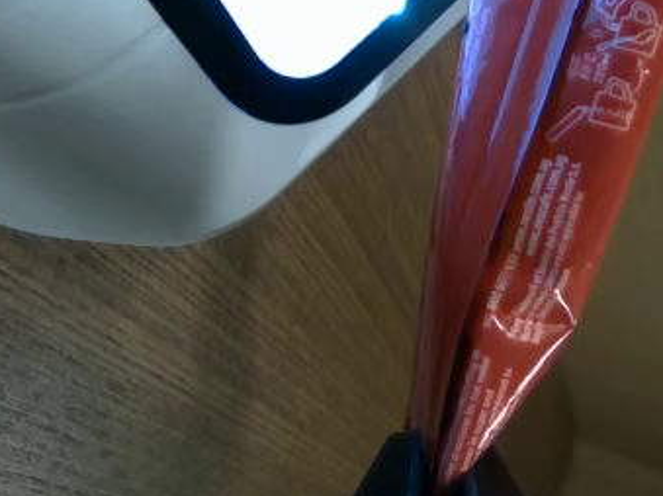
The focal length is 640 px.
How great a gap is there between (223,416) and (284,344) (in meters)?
0.030

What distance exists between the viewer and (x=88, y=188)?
9.2 cm

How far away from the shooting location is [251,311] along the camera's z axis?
200 millimetres

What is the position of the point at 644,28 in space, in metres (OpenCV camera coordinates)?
(0.034, -0.024, 0.063)

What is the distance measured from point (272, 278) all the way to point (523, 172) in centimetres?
14.2

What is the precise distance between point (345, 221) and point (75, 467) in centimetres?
11.1

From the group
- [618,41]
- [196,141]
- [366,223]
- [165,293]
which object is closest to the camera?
[618,41]

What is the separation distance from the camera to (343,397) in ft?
0.845

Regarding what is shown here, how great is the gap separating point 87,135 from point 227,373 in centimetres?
12.7

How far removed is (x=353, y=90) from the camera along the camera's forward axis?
96mm

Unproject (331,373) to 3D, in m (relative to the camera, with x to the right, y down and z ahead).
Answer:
(0.001, 0.048, 0.246)

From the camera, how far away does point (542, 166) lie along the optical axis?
68 mm

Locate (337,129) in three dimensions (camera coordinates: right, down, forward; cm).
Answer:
(0.1, -1.8, 9.7)

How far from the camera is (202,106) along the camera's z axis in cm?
8.3

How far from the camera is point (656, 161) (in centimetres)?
27.4

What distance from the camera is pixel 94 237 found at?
0.107m

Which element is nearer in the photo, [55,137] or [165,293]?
[55,137]

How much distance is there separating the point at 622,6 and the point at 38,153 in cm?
7.2

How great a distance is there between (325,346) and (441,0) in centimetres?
15.7

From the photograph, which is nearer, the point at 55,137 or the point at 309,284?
the point at 55,137

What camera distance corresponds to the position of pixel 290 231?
0.675ft

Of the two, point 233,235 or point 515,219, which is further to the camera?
point 233,235

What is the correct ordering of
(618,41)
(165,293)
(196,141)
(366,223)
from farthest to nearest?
(366,223) → (165,293) → (196,141) → (618,41)
